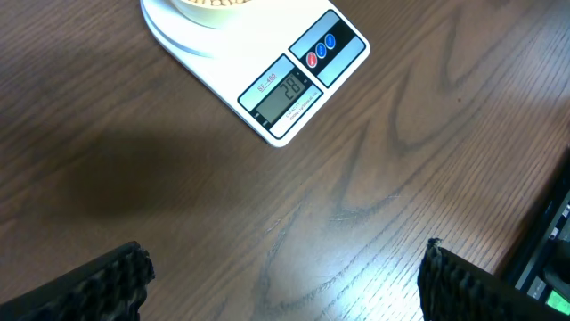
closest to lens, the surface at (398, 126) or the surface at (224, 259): The surface at (224, 259)
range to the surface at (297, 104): 11.0in
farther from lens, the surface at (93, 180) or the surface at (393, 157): The surface at (393, 157)
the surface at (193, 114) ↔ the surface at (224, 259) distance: 5.5in
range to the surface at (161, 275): 9.9in
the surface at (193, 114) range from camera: 11.1in
